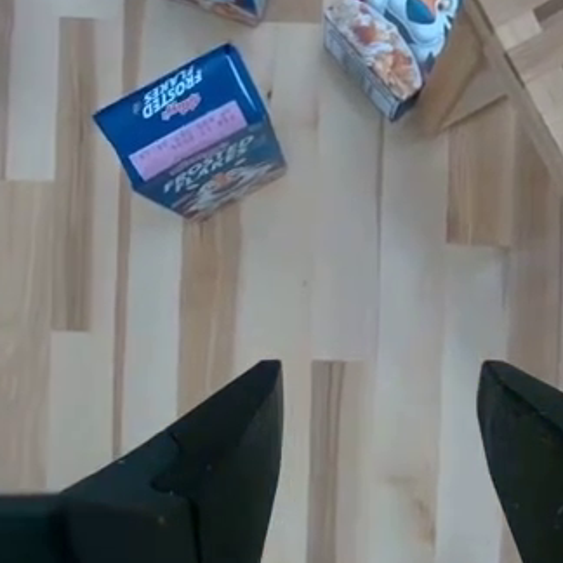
Find the depth of the small blue cardboard cereal box at [186, 129].
[a] 0.427m [b] 0.247m
Answer: b
To grab the small blue cardboard cereal box at [186, 129], do I steer left or right?
[a] left [b] right
Answer: a
